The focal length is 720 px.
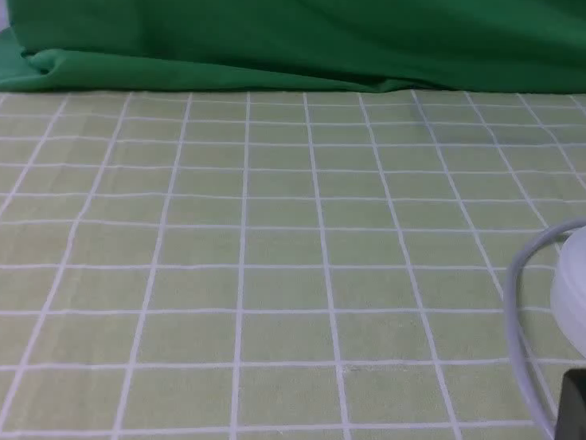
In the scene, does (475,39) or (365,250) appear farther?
(475,39)

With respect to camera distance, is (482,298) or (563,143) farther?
(563,143)

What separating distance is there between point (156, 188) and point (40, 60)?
0.217 meters

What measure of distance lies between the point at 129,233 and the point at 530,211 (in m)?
0.254

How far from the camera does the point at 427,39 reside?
62.1cm

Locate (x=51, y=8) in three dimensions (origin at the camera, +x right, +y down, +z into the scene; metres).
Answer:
(-0.195, -0.172, 0.611)

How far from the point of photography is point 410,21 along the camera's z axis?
0.613m

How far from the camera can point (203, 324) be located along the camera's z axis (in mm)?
363

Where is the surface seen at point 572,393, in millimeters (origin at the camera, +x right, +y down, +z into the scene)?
(42, 26, 106)

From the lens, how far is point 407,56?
632 mm

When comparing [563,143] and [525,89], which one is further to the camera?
[525,89]

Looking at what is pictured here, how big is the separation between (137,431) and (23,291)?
122mm

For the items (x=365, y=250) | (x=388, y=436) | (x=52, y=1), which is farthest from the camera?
(x=52, y=1)

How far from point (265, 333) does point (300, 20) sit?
0.355 m

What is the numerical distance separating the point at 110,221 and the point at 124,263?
0.046 m

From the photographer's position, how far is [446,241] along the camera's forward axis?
1.413 feet

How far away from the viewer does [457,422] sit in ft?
1.009

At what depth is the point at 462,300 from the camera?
38.1 cm

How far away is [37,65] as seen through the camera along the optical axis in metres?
0.631

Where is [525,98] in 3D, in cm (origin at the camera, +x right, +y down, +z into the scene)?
(20.6, -10.8, 62.8)

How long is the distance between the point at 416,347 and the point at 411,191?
0.160 m

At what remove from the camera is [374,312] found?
0.373 meters

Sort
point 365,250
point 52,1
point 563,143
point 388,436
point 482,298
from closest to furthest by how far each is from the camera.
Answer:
point 388,436, point 482,298, point 365,250, point 563,143, point 52,1
